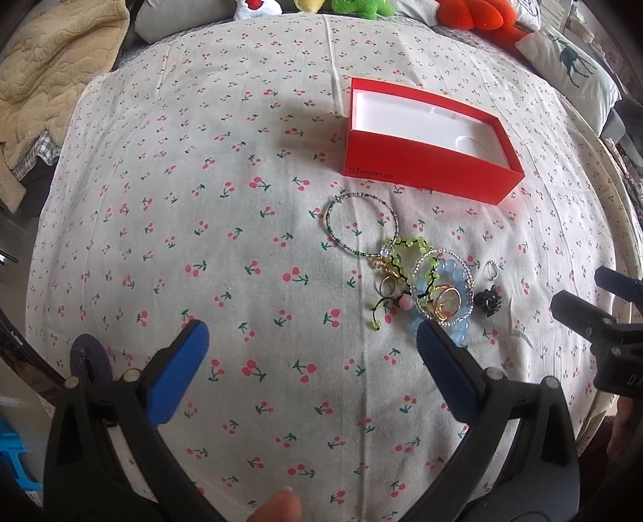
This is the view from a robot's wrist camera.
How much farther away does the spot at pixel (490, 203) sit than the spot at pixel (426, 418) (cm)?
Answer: ~8.0 cm
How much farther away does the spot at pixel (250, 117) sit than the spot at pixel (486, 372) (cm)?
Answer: ~19.0 cm
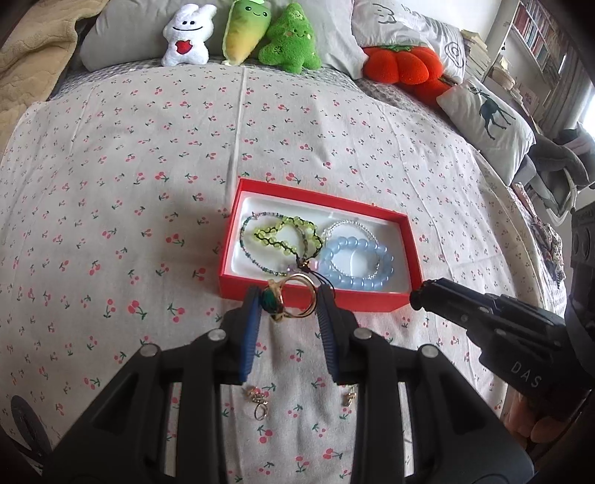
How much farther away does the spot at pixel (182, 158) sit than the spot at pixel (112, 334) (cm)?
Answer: ~11.3 cm
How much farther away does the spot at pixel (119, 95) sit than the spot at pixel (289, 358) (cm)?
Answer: ~8.1 cm
